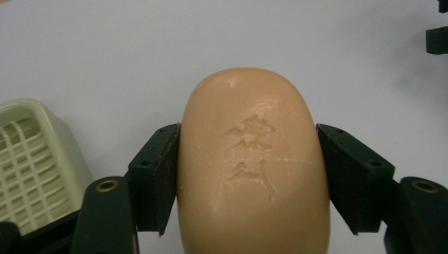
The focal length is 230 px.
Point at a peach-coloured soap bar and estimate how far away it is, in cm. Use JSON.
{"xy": [254, 202], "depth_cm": 7.1}
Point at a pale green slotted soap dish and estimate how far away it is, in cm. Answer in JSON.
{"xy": [45, 177], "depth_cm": 15.3}
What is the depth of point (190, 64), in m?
0.236
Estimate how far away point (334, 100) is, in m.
0.222
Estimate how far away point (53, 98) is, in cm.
20.5
